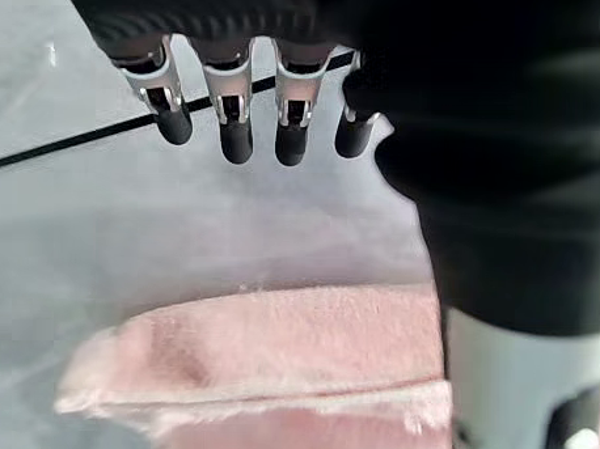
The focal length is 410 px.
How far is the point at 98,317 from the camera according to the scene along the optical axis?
0.301 metres

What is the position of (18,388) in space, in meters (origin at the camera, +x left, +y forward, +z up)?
(0.235, 0.330, -0.137)

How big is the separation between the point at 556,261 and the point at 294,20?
0.200 ft

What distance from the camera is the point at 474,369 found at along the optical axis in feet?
0.271

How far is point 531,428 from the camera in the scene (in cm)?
8.3

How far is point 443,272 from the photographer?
74mm

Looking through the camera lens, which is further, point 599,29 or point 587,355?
point 587,355

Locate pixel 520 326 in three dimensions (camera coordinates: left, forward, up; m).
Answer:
(-0.036, 0.071, -0.017)

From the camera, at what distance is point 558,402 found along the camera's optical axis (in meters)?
0.078

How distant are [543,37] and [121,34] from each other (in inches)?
3.17

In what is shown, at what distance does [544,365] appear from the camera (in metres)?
0.074

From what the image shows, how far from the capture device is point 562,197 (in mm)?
58

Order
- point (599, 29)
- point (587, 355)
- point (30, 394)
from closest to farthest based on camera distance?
point (599, 29) < point (587, 355) < point (30, 394)

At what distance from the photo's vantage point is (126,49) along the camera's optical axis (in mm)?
97

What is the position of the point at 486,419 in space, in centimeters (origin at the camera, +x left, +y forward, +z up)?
(-3.8, 8.7, -4.0)

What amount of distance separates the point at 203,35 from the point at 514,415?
0.099 meters

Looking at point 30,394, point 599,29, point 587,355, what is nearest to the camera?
point 599,29

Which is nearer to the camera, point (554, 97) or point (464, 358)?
point (554, 97)

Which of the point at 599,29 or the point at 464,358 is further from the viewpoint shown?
the point at 464,358

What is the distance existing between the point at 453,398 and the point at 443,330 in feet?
0.060

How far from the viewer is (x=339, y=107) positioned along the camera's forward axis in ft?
0.798

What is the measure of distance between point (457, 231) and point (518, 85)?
0.023 meters
